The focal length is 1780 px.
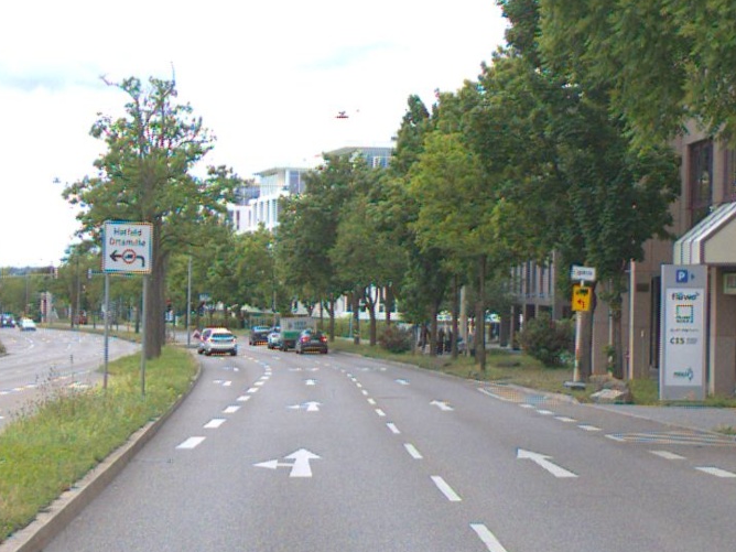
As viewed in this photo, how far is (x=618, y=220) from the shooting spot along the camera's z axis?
4607 cm

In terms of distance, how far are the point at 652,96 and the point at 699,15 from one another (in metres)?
3.64

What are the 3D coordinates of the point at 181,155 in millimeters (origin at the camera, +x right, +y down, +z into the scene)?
(-7366, -4472, 70035)

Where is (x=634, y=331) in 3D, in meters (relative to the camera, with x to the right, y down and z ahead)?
(8.51, 1.67, 56.88)

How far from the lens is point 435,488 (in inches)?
724

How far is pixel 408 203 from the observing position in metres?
76.3

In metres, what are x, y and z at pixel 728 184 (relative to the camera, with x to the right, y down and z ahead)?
(9.23, -2.22, 45.65)

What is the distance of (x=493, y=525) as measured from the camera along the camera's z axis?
1483cm

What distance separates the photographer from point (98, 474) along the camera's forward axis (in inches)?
722

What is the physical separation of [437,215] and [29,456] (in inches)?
2018

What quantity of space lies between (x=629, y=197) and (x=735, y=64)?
22.3 meters

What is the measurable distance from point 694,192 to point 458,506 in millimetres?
34214

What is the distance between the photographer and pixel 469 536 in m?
13.9

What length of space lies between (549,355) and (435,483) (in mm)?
51641

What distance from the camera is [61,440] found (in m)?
22.1

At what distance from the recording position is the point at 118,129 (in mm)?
78514

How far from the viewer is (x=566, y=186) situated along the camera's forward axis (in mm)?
50187
